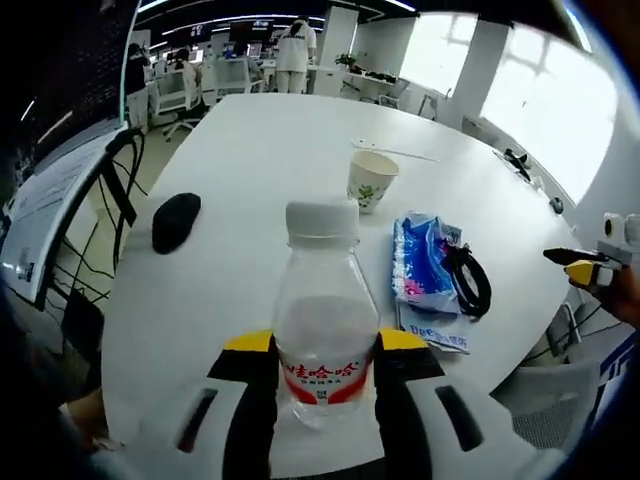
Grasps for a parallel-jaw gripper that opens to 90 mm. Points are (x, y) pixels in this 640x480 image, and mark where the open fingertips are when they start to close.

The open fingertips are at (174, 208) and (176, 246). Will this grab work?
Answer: No

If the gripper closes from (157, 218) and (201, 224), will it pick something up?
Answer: Yes

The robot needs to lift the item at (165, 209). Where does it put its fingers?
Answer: [[150, 228], [198, 231]]

